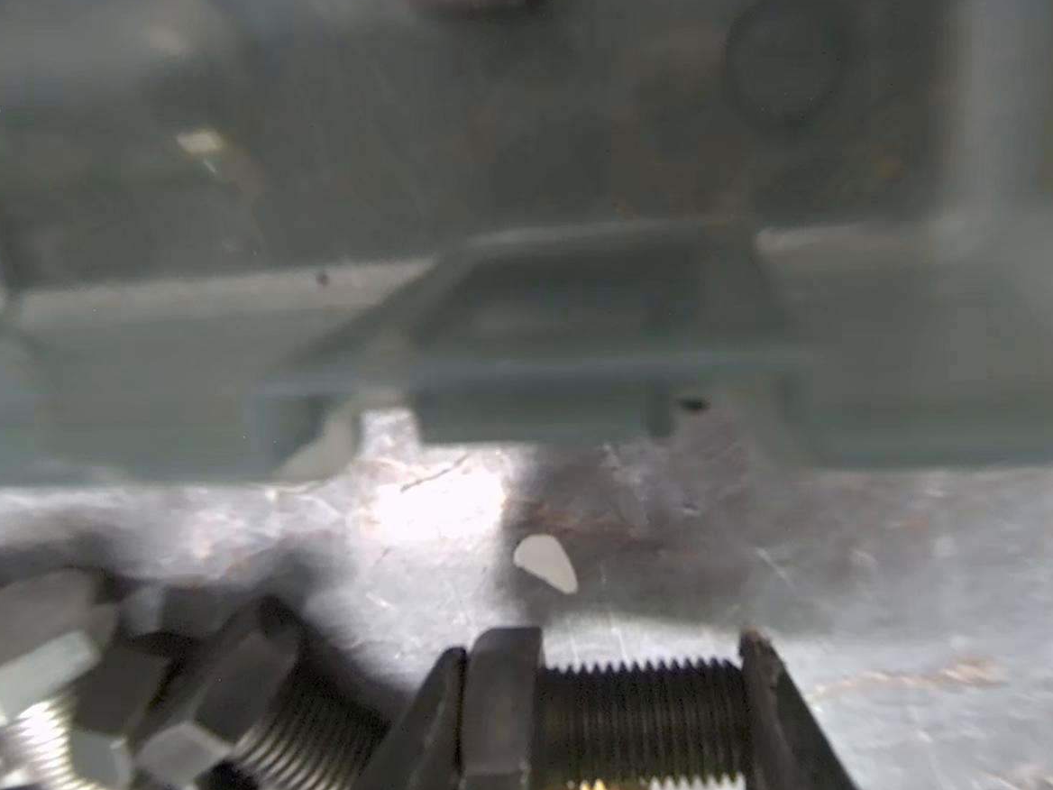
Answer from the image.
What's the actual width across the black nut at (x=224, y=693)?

1.6 cm

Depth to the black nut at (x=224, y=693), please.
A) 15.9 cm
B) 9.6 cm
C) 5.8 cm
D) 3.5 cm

B)

